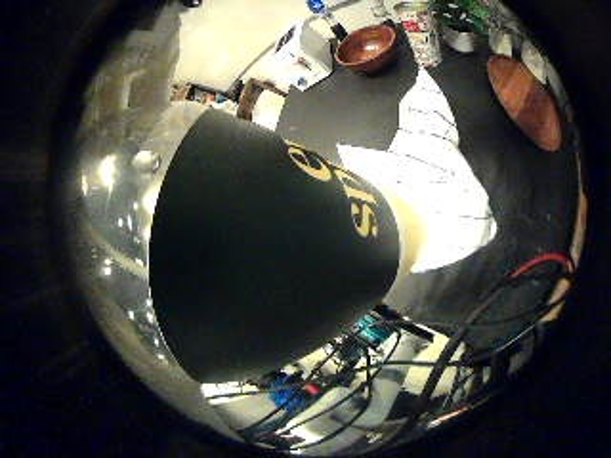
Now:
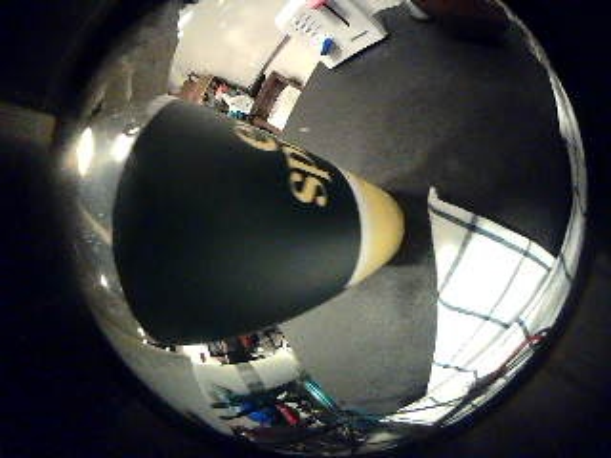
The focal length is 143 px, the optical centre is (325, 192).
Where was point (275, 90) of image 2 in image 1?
[254, 94]
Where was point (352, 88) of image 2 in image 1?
[315, 106]
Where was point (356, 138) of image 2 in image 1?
[318, 131]
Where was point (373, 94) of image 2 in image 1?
[324, 111]
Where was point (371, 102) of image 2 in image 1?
[323, 115]
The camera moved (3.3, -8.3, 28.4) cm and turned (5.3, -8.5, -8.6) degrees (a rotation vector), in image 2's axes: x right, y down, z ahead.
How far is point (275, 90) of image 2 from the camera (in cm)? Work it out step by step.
Match in image 1: (254, 94)
Lens distortion: too large to triangulate
Estimated depth ~ 85.9 cm
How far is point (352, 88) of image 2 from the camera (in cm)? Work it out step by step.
Match in image 1: (315, 106)
Lens distortion: too large to triangulate
Estimated depth ~ 21.0 cm
